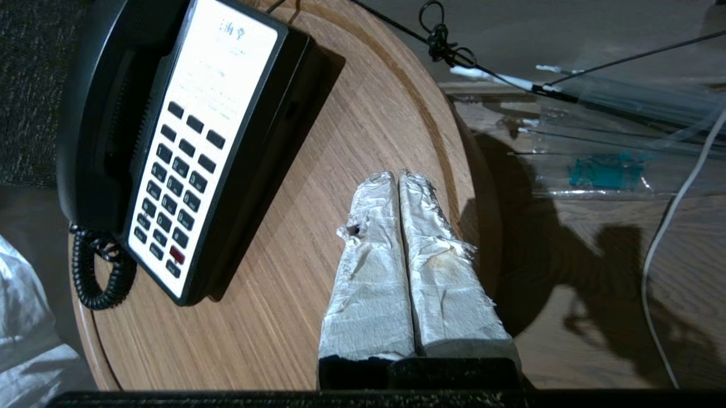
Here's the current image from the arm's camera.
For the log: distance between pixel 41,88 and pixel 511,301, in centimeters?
approximately 85.0 centimeters
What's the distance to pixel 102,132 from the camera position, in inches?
approximately 10.0 inches
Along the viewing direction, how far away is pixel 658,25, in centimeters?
approximately 43.1 centimeters
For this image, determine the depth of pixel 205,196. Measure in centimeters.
approximately 24.2 centimeters
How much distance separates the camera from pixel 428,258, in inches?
approximately 3.4 inches
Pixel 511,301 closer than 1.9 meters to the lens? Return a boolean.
true
